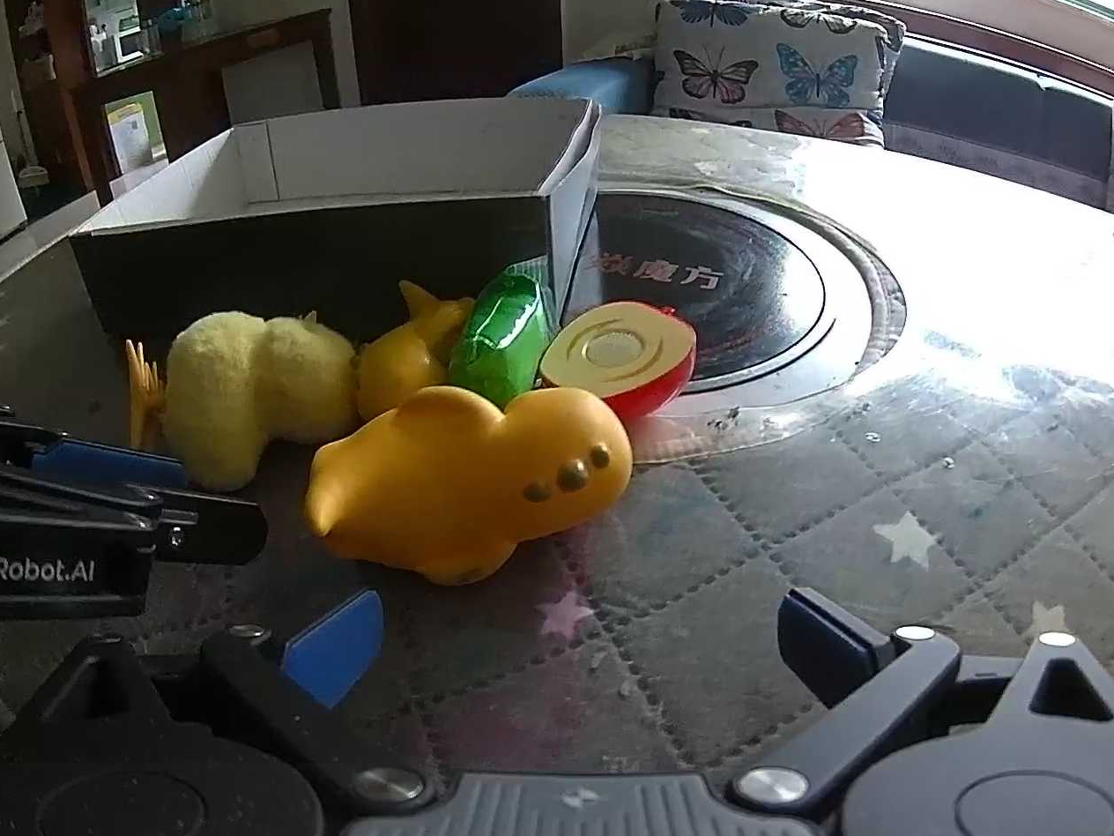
Question: Judging by the image, how wide do you think the orange rubber duck at <474, 490> is?
Answer: 5.2 cm

Question: What's the real length of the orange rubber duck at <474, 490>, longest dimension?
Answer: 8.7 cm

